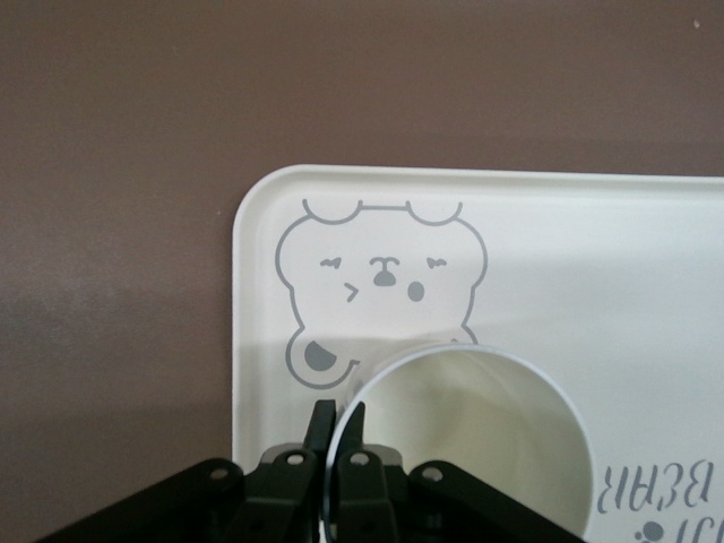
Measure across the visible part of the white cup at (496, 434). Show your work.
Physical size ≈ 8.3 cm
Opposite edges: (344, 410), (590, 450)
Apparent size = √((590 − 344)² + (450 − 410)²) = 249 px
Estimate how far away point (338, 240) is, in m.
0.211
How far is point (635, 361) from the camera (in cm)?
22.7
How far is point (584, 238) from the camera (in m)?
0.225
